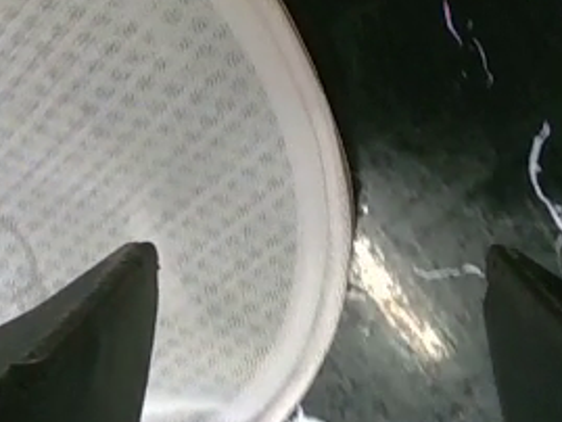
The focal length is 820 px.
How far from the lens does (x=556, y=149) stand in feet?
0.497

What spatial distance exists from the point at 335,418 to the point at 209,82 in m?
0.085

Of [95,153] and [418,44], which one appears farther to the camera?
[95,153]

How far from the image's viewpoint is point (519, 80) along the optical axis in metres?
0.146

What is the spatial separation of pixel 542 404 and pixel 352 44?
0.072m

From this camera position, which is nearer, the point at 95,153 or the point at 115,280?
the point at 115,280

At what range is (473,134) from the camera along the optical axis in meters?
0.153

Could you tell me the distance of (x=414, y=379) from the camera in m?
0.183

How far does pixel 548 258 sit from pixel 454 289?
0.020m

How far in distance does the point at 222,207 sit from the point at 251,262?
0.014 metres

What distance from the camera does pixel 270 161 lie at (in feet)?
0.534

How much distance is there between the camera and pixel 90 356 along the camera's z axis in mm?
113

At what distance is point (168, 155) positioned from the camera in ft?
0.545

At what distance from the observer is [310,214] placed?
166 millimetres

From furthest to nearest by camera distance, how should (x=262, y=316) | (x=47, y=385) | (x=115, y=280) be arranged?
(x=262, y=316) > (x=115, y=280) > (x=47, y=385)

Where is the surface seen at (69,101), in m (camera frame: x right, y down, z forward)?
(-0.042, -0.022, 0.164)

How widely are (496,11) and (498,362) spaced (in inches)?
2.42

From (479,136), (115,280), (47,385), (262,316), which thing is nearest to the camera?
(47,385)

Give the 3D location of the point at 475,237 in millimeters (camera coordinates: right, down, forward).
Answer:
(39, 5, 163)

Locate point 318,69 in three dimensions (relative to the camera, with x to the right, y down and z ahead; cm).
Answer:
(0.7, -2.6, 15.2)

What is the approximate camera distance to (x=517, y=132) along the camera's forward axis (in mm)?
151

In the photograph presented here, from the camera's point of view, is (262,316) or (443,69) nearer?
(443,69)

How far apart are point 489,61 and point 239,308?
0.249 ft
